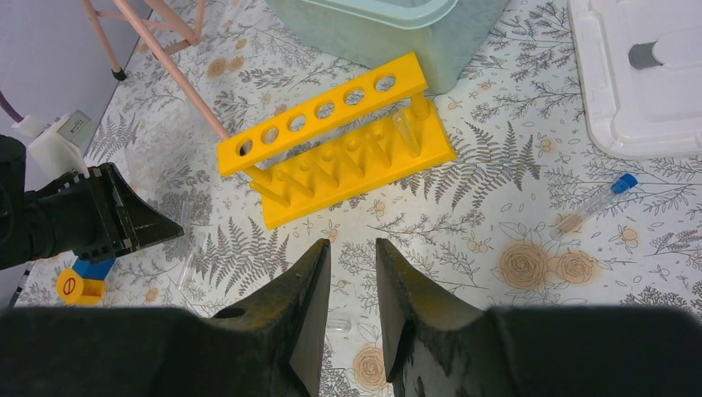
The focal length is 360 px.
[INFO] the blue cap left-right offset from the fingertips: 0.24 m to the right
[INFO] the blue cap forward offset from the gripper tips along the approach axis: 0.13 m
